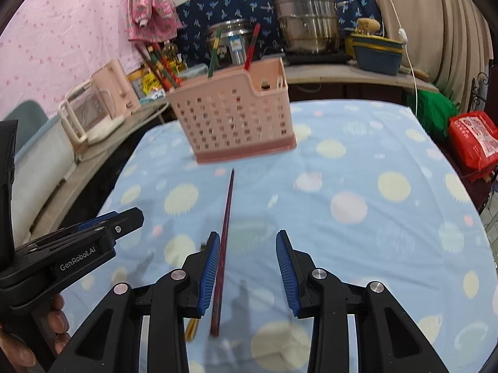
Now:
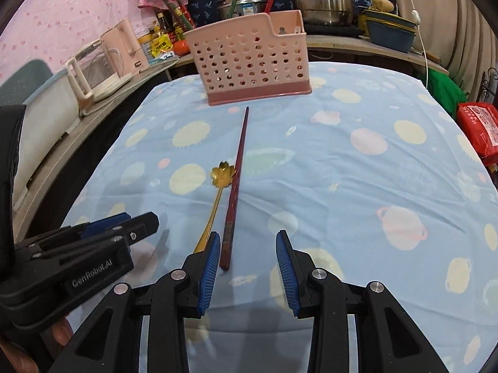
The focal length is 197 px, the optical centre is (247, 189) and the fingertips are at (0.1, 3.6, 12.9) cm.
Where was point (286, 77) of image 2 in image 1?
[269, 135]
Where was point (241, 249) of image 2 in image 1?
[228, 320]
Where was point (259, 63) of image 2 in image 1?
[242, 123]
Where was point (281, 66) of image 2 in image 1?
[263, 125]
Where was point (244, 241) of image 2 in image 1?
[230, 314]
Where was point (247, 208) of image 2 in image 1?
[231, 285]
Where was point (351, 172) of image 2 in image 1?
[328, 246]
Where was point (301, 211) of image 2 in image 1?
[277, 289]
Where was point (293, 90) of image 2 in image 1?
[278, 146]
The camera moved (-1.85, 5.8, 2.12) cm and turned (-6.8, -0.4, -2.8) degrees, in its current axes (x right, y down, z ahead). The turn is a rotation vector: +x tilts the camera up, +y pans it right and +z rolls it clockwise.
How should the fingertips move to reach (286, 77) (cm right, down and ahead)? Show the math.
In image 1: (269, 135)
Lens distortion: too large to triangulate
Estimated depth ≈ 27.3 cm
Right of the camera ≈ 6.1 cm
Down from the camera ≈ -17.8 cm
From the fingertips = (right, down, depth) - fingertips = (6.1, -17.8, 27.3) - (0.1, 3.6, 12.9) = (6.0, -21.4, 14.4) cm
Between the fingers? no
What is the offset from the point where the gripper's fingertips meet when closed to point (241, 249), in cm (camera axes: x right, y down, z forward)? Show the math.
In image 1: (228, 320)
Lens distortion: too large to triangulate
Estimated depth ≈ 15.0 cm
Right of the camera = (x - centre x) · depth / focal length = (241 - 247) · 15.0 / 197 = -0.5 cm
Down from the camera = (y - centre y) · depth / focal length = (249 - 189) · 15.0 / 197 = 4.6 cm
From the fingertips = (right, down, depth) - fingertips = (-0.5, 4.6, 15.0) - (0.1, 3.6, 12.9) = (-0.6, 1.0, 2.1) cm
Between the fingers? no
